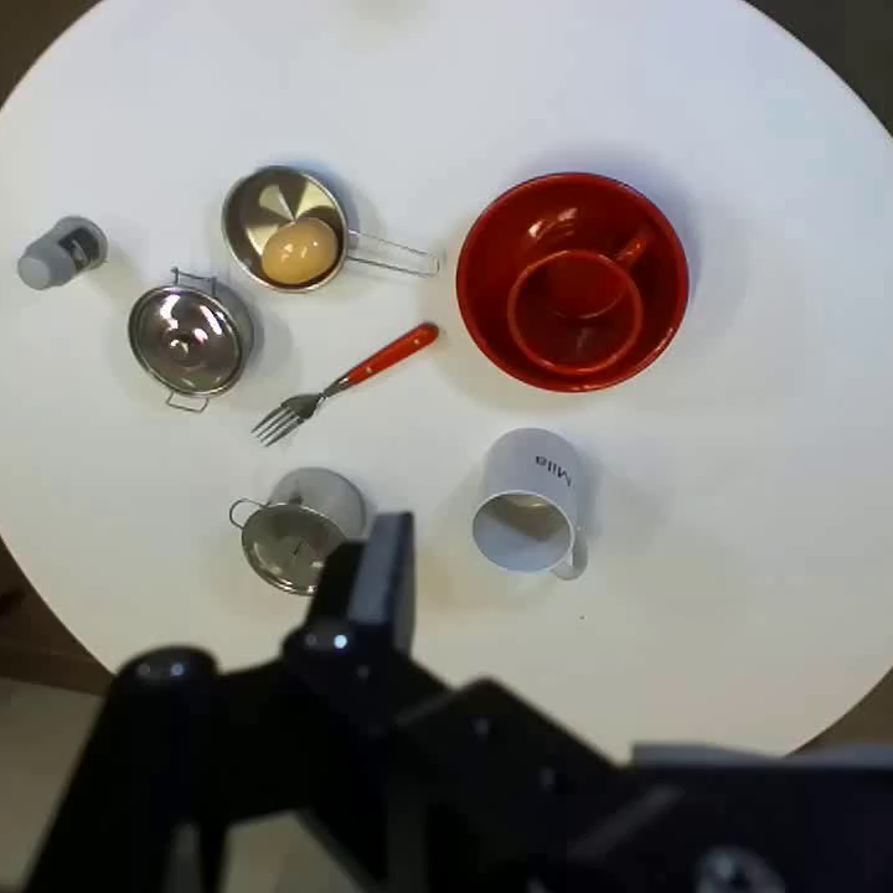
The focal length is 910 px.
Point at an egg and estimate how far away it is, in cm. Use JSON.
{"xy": [303, 246], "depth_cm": 68.2}
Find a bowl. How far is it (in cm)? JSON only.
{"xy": [572, 212], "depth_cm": 65.0}
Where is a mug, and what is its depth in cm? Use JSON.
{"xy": [517, 488], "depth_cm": 68.9}
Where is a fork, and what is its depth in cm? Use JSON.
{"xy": [303, 404], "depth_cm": 79.3}
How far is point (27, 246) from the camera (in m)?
0.705
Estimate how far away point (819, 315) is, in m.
0.680
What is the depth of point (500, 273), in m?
0.673
